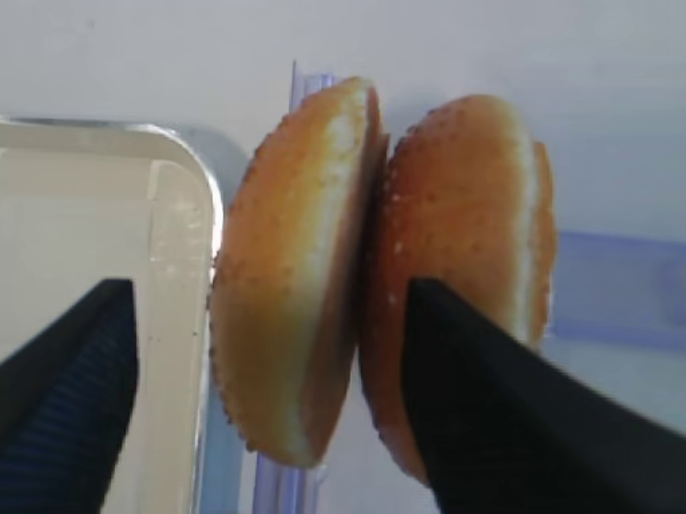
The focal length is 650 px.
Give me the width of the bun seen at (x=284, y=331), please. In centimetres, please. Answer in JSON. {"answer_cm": 2.7}
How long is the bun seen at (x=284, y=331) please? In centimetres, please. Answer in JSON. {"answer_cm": 7.9}
